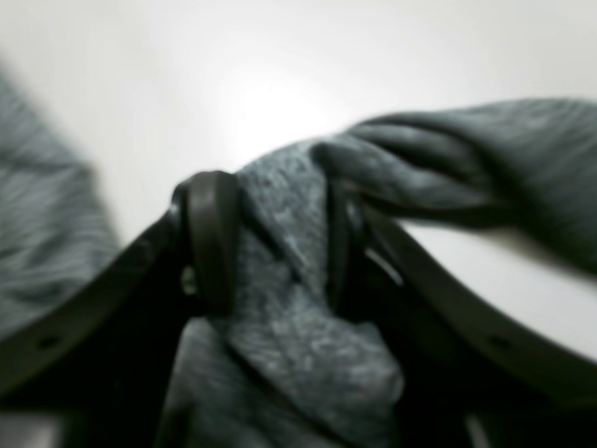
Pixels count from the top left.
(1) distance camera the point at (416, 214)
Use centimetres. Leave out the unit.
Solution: 11.5
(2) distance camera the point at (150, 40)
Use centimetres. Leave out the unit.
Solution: 17.2
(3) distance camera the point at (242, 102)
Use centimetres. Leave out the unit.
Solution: 15.2
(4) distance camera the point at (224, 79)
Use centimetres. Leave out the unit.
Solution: 15.7
